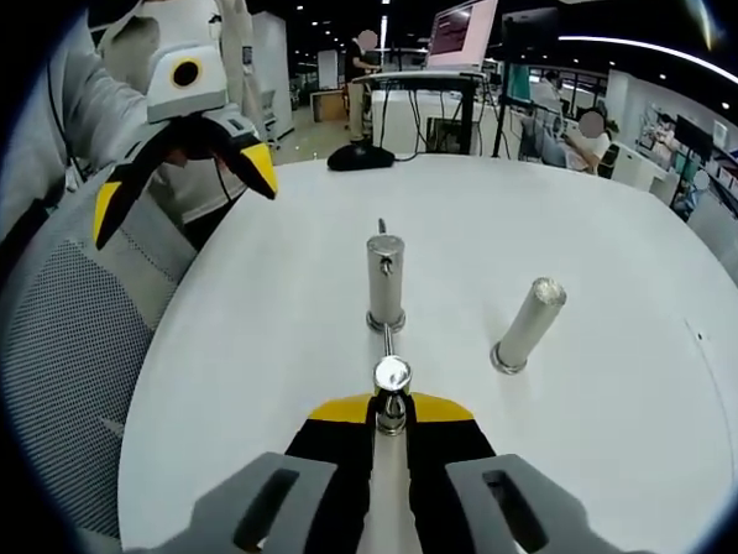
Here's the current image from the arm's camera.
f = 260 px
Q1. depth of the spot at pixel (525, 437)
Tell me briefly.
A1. Depth: 10.8 centimetres.

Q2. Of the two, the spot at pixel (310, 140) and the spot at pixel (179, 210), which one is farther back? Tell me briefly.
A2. I think the spot at pixel (310, 140).

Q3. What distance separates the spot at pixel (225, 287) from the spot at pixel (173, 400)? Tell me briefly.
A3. My estimate is 11.2 centimetres.

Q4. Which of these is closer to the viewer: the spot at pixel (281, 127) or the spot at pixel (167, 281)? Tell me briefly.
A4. The spot at pixel (167, 281), it seems.

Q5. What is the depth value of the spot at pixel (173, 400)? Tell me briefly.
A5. Around 13.1 centimetres.

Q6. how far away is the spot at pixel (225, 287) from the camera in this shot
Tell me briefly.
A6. That's 21.2 centimetres.

